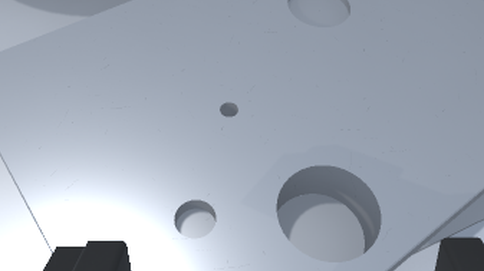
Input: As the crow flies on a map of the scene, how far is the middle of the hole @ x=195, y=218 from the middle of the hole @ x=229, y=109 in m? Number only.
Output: 0.045
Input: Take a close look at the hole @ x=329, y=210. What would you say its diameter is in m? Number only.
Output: 0.035
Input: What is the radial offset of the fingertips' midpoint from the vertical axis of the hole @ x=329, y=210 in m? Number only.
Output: 0.037
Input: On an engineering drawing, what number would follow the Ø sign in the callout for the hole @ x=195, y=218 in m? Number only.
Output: 0.013
